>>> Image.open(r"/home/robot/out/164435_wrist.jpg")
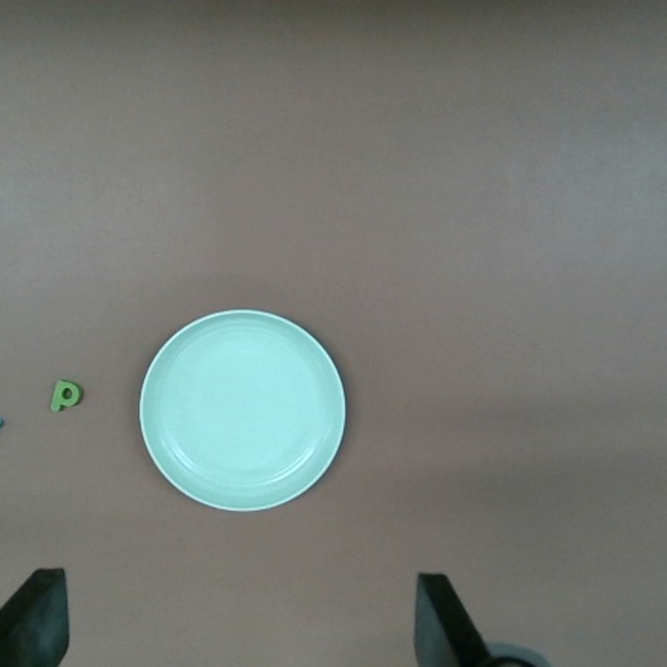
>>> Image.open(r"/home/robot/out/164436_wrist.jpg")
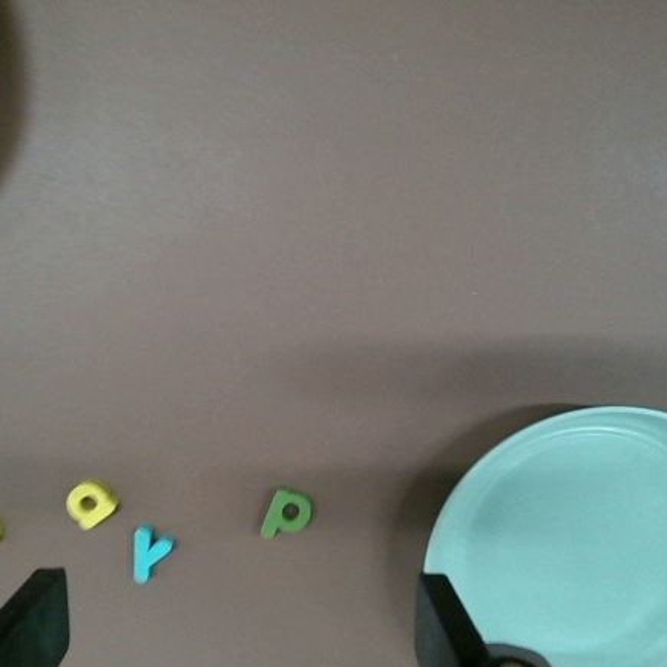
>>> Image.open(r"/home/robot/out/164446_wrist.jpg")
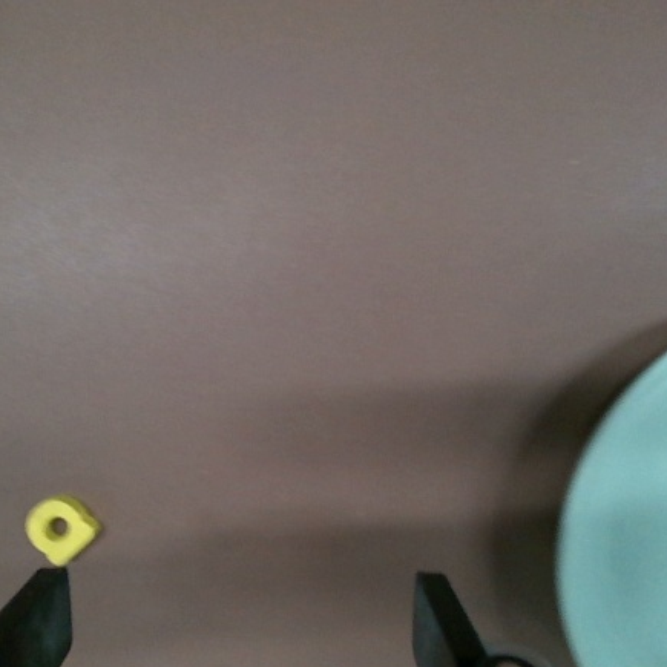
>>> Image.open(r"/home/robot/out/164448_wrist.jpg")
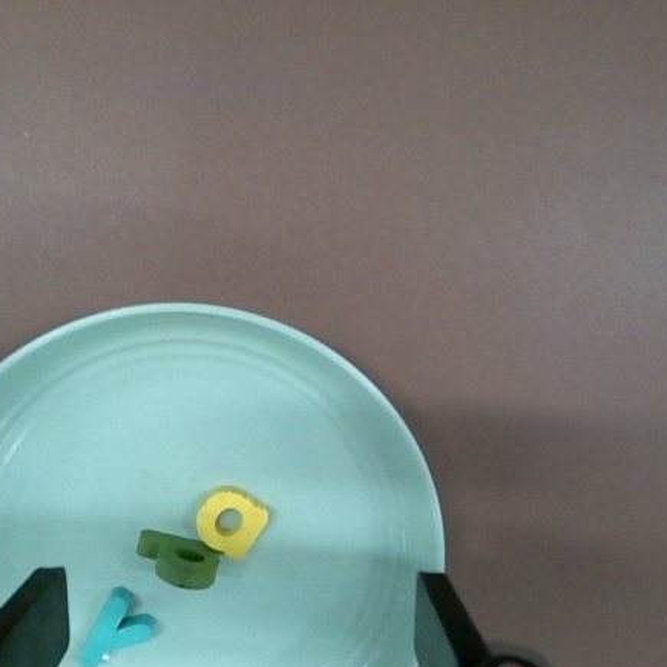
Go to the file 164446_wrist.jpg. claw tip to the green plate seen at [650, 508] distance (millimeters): 173
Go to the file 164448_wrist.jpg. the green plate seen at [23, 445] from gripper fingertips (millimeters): 114
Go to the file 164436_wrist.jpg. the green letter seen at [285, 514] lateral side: right
